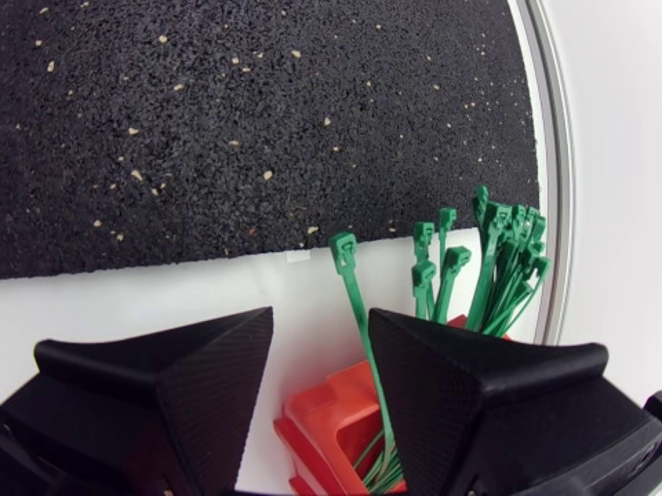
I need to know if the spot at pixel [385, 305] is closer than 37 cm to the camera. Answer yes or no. Yes.
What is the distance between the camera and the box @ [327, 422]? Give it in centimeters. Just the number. 12.2
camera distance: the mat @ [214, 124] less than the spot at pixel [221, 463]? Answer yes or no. No.
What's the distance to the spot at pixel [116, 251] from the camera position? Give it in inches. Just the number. 4.6
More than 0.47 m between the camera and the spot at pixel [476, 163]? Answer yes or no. No.
